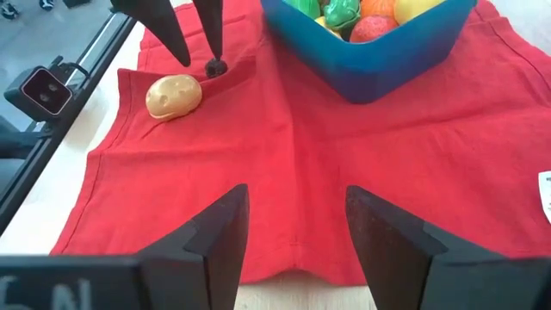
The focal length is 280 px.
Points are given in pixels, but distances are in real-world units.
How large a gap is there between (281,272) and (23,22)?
4539 mm

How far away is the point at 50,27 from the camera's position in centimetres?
294.5

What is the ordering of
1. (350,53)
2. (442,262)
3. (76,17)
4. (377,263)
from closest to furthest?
1. (442,262)
2. (377,263)
3. (350,53)
4. (76,17)

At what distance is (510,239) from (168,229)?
22.0 centimetres

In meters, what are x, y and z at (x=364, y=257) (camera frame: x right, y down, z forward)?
(0.029, 0.033, 0.089)

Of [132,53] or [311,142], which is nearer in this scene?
[311,142]

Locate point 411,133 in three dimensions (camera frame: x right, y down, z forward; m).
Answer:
(0.105, -0.016, 0.212)

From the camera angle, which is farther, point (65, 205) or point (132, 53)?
point (132, 53)

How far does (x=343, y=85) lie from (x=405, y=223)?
18.0 cm

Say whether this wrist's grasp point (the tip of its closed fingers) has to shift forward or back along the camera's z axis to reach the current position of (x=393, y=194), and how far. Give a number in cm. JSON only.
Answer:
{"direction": "forward", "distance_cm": 7.7}

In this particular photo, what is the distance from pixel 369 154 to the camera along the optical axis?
0.685ft

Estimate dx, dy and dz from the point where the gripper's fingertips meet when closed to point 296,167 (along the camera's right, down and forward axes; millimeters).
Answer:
(7, -8, 107)

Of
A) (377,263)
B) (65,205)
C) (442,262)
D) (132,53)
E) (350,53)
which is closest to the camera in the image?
(442,262)

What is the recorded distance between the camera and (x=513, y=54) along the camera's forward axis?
23.1cm

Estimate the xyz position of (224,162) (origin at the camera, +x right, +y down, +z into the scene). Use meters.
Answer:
(-0.043, 0.007, 0.239)

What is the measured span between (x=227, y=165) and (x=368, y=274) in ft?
0.547

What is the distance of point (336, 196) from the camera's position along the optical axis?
0.195m

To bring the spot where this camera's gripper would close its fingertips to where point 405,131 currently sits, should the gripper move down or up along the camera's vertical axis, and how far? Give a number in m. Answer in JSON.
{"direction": "up", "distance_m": 0.036}

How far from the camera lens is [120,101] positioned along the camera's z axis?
32.6 centimetres

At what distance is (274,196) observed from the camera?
0.207m

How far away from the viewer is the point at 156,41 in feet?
1.329

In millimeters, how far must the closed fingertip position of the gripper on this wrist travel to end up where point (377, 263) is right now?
37

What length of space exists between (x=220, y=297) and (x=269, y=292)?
0.373 ft

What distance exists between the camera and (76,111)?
342mm

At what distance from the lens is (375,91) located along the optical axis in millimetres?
229

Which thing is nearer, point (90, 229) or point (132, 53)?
point (90, 229)

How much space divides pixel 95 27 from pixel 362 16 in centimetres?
321.9
